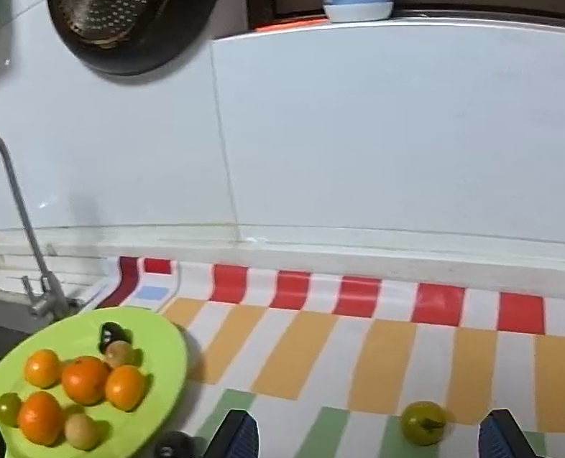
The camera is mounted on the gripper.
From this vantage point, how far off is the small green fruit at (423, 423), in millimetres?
238 millimetres
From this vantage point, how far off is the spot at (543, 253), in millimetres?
342 millimetres
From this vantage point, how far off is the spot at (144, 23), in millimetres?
354 millimetres
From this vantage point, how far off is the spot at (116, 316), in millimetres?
409 millimetres
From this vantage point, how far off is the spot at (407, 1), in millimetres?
366 millimetres
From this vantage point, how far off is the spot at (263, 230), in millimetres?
446 millimetres
